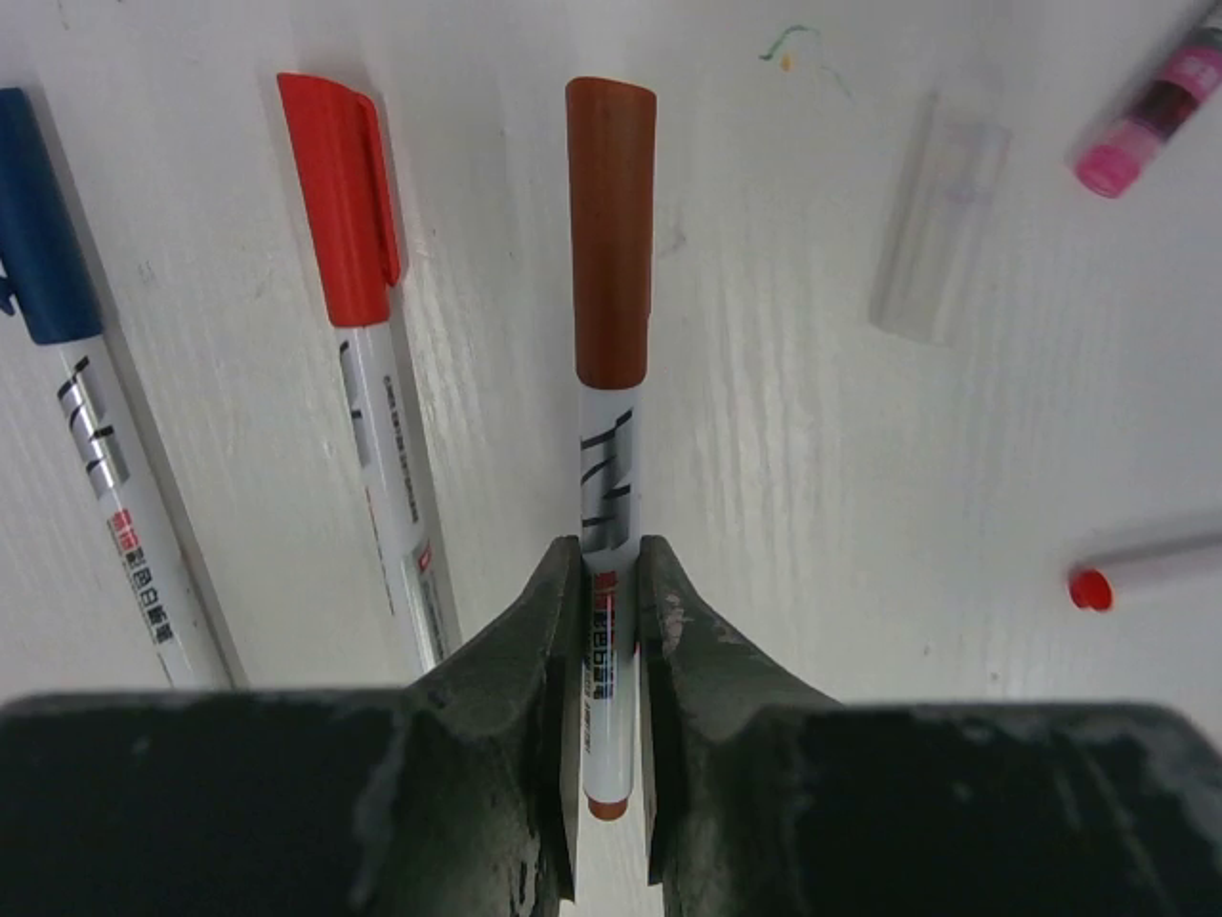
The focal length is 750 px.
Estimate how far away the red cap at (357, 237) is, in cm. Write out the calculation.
Physical size ≈ 4.0 cm
Opposite edges: (323, 80), (376, 322)
Size in pixels = √((376 - 323)² + (322 - 80)²) = 248 px
Distance = focal length × physical size / size in pixels = 750 × 4.0 / 248 = 12.1 cm
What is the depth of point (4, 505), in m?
0.15
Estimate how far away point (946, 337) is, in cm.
15.1
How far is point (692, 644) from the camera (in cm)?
9.1
